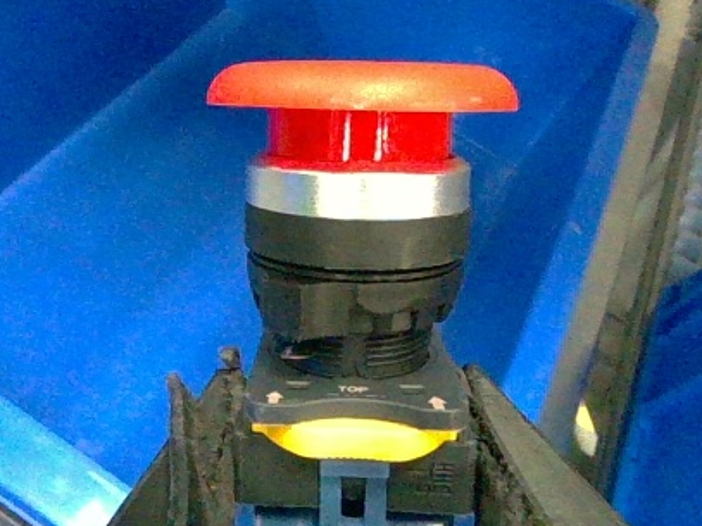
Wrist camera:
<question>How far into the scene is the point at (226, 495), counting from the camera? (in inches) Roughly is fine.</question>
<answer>3 inches</answer>
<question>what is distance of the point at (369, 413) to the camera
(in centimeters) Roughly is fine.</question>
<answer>8 centimeters</answer>
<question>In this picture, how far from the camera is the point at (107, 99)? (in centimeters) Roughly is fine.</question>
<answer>49 centimeters</answer>
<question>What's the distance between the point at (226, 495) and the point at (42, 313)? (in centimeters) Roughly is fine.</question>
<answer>36 centimeters</answer>
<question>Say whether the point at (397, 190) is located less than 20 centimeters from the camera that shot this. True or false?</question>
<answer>true</answer>
